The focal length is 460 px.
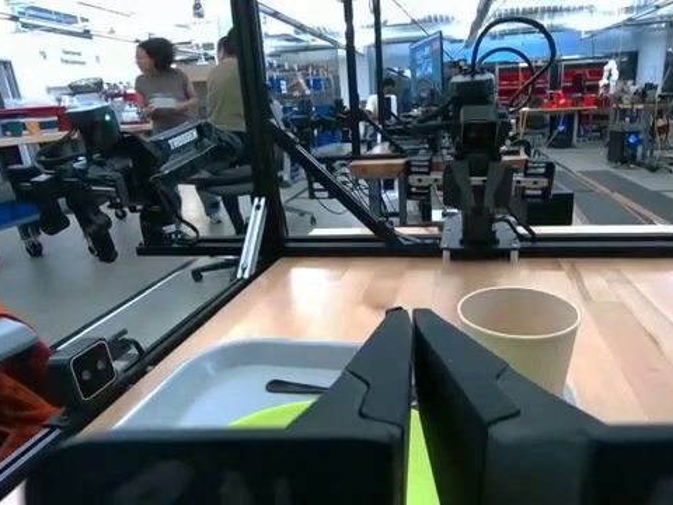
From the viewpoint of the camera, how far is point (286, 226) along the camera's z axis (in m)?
0.871

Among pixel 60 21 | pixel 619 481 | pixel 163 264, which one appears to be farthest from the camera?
pixel 60 21

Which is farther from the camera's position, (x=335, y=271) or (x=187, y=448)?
(x=335, y=271)

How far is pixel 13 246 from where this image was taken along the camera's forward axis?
175.21 inches

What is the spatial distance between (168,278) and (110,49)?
9.740ft

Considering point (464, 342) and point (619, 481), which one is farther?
point (464, 342)

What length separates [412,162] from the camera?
60.7 centimetres

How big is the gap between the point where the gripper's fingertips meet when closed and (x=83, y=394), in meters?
0.413

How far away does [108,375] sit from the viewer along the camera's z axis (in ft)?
1.477

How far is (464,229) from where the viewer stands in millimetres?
735

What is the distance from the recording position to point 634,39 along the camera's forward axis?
4.651 m

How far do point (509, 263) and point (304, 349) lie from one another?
395 mm

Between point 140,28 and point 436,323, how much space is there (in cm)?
566.0

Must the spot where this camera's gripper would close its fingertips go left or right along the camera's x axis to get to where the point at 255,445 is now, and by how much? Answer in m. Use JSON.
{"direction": "left", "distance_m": 0.025}

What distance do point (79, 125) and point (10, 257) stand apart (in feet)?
13.640

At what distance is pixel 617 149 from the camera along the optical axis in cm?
494.4

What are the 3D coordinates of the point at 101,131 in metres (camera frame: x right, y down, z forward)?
(-0.370, -0.192, 0.749)

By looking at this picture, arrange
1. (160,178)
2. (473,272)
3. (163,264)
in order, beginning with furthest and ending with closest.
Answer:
(163,264), (160,178), (473,272)

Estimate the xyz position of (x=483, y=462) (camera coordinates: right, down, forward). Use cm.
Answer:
(2.0, 2.9, 6.1)

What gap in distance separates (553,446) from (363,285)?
63.3 centimetres

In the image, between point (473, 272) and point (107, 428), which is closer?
point (107, 428)

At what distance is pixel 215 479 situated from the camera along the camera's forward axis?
3.5 centimetres

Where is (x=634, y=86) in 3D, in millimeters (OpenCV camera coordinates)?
(3229, -1803, 4658)

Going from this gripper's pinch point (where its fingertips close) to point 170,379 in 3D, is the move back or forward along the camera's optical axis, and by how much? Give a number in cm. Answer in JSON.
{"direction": "forward", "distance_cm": 31.6}

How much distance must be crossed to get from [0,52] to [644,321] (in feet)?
17.473

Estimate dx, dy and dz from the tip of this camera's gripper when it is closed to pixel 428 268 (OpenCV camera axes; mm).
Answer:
(128, 7, 608)

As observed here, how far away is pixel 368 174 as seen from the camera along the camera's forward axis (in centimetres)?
222.1
